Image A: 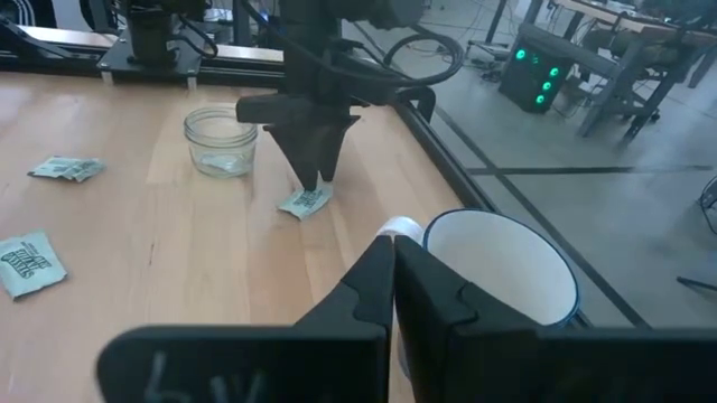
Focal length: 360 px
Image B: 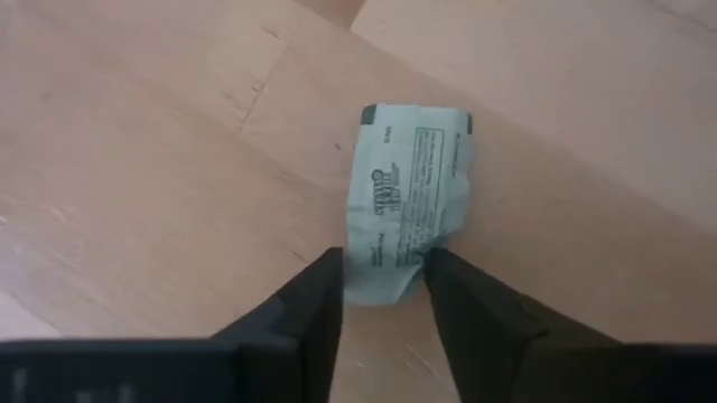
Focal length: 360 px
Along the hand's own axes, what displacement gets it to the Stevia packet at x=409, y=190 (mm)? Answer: Your fingertips get to the Stevia packet at x=409, y=190 if you move the hand 3 mm right, 25 mm up and 6 mm back.
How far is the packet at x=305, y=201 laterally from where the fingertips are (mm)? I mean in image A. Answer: The TCP must translate sideways to align with the packet at x=305, y=201, by 65 mm left.
